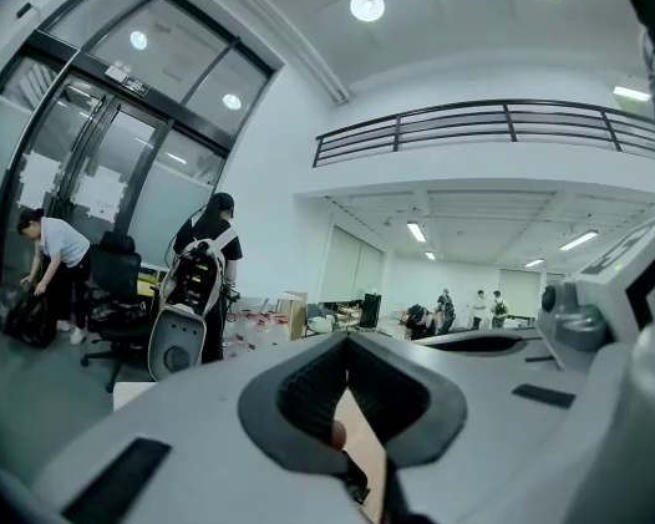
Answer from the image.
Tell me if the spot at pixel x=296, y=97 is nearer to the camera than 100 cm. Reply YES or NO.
NO
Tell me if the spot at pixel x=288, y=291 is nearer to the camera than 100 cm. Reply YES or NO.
NO
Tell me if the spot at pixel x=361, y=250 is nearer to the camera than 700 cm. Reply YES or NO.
YES
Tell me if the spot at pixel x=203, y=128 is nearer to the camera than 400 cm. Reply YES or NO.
YES
